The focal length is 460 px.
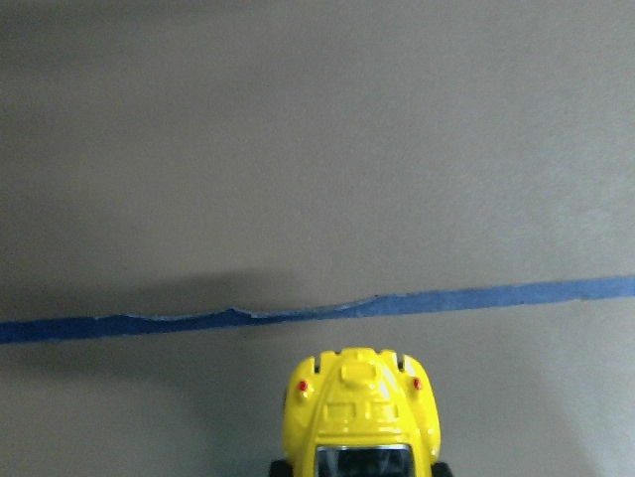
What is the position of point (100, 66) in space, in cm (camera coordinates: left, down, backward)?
(8.3, -6.5, -17.4)

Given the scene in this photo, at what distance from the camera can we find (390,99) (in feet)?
0.60

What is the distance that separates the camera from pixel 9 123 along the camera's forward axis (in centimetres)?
17.7

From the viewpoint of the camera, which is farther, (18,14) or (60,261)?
(60,261)

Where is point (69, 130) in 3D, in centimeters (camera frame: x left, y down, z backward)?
(9.7, -4.2, -17.9)

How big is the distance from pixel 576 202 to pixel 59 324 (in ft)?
0.75

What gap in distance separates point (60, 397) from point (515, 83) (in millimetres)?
236

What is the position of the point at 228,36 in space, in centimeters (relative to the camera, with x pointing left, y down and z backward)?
(3.4, -7.6, -17.4)

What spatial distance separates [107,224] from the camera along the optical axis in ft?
0.62

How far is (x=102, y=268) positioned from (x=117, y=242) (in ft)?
0.04

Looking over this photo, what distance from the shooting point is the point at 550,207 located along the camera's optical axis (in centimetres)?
19.5

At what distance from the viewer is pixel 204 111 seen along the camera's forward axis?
18.0 cm

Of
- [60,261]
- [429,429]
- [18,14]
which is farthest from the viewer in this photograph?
[60,261]

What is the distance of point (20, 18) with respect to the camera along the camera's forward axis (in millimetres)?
169

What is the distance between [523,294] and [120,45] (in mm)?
194

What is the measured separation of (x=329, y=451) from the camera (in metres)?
0.12

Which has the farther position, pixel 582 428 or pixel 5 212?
pixel 582 428

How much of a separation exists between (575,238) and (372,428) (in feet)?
0.43

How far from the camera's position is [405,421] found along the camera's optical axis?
0.420 feet

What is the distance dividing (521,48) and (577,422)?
0.17 metres

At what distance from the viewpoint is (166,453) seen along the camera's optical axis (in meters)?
0.21

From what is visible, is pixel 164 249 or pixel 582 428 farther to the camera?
pixel 582 428

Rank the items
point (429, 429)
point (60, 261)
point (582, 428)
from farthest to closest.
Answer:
point (582, 428) → point (60, 261) → point (429, 429)
